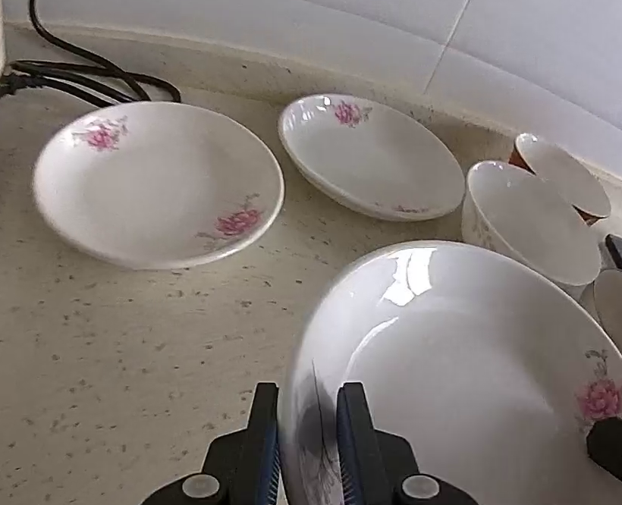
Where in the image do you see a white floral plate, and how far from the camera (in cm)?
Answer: column 474, row 359, 15 cm
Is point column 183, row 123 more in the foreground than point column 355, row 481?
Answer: no
